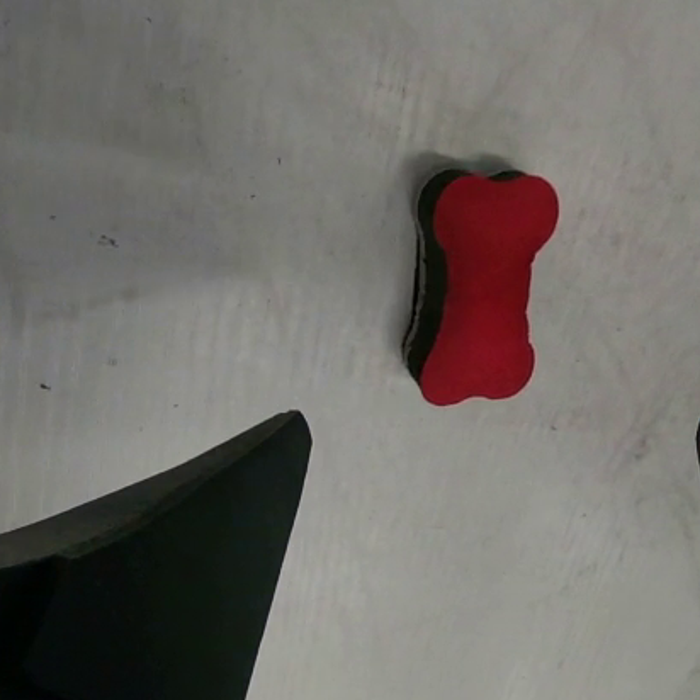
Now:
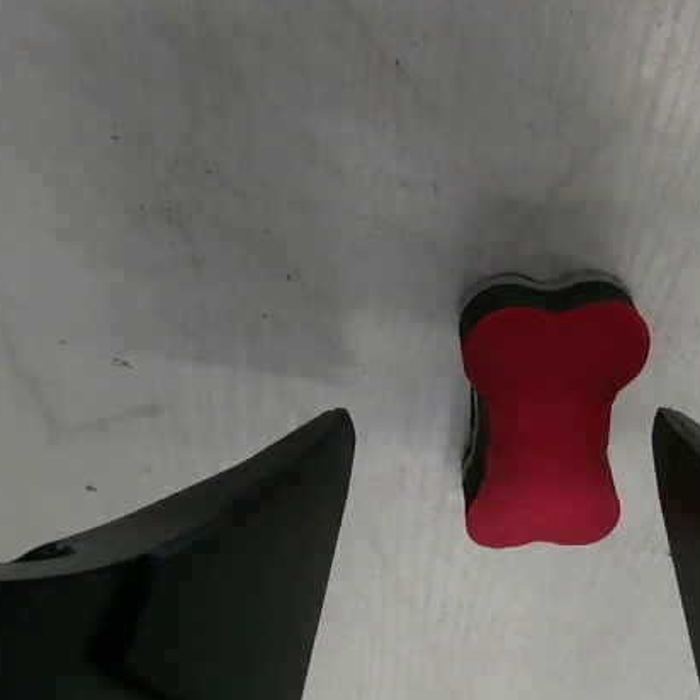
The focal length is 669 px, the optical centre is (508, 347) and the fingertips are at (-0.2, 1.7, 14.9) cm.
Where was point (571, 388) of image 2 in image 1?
[504, 250]
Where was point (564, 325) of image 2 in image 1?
[503, 193]
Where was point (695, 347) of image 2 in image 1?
[573, 235]
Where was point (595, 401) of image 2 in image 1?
[521, 263]
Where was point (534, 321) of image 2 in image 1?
[482, 189]
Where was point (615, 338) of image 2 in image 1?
[537, 206]
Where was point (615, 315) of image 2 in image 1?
[538, 186]
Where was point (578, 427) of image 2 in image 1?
[507, 287]
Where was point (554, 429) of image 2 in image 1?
[493, 284]
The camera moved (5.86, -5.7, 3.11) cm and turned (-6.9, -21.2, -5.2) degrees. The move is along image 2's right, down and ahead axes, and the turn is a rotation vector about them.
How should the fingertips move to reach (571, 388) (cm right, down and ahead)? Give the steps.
Match in image 1: (504, 250)
Lens distortion: small
Corrected for the turn = (504, 250) rotated by (6.9, 21.2, 5.2) degrees = (780, 167)
Shift in y = 167 − 388 = -221 px
Pixels from centre = 167 − 347 = -180 px
Depth = (focal length × move down − pixels from centre × move ahead) / shift = (669 × (-5.7) − (-180) × 3.11) / (-221) = (-3813.3 − (-559.8)) / (-221) = -3253.5 / (-221) = 14.7 cm
Right of the camera = (x − centre x) × depth / focal length = (571 − 508) × 14.7 / 669 = 1.4 cm
Down from the camera = (y − centre y) × depth / focal length = (388 − 347) × 14.7 / 669 = 0.9 cm
From the fingertips = (right, down, depth) − fingertips = (1.4, 0.9, 14.7) − (-0.2, 1.7, 14.9) = (1.6, -0.8, -0.2) cm
Would closing now pinch that exact spot? yes
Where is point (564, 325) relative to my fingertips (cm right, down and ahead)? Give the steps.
Match in image 1: (503, 193)
Lens distortion: small
Corrected for the turn = (503, 193) rotated by (6.9, 21.2, 5.2) degrees = (787, 102)
Shift in x = 787 − 564 = 223 px
Pixels from centre = 787 − 508 = 279 px
Depth = (focal length × move right − pixels from centre × move ahead) / shift = (669 × 5.86 − 279 × 3.11) / 223 = (3920.34 − 867.69) / 223 = 3052.65 / 223 = 13.7 cm
Right of the camera = (x − centre x) × depth / focal length = (564 − 508) × 13.7 / 669 = 1.1 cm
Down from the camera = (y − centre y) × depth / focal length = (325 − 347) × 13.7 / 669 = -0.5 cm
From the fingertips = (right, down, depth) − fingertips = (1.1, -0.5, 13.7) − (-0.2, 1.7, 14.9) = (1.3, -2.2, -1.2) cm
Would closing now pinch that exact spot? no
